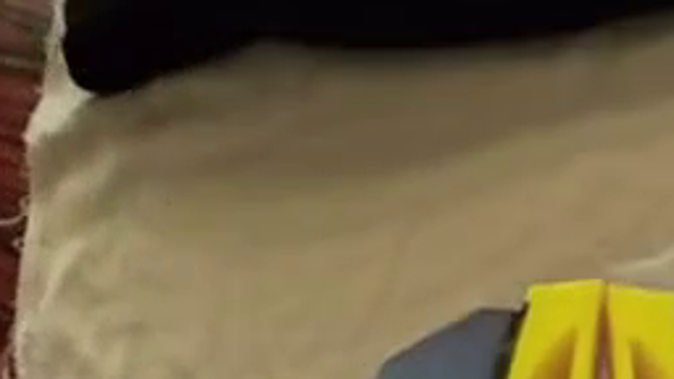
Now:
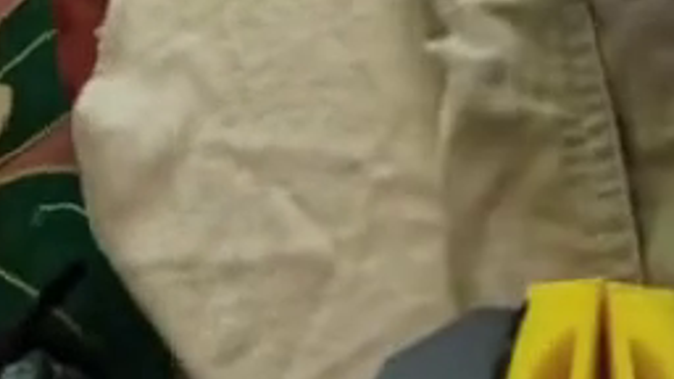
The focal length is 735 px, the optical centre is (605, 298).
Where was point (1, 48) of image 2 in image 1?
out of view
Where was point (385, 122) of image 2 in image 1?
out of view
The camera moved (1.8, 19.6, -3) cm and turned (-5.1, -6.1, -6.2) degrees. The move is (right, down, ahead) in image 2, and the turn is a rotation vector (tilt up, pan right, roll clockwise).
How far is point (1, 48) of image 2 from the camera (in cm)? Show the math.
Same point in image 1: out of view, so can't triangulate
Depth by eye ≈ 37.9 cm
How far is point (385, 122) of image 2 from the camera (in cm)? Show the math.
Same point in image 1: out of view, so can't triangulate
Depth by eye ≈ 23.1 cm
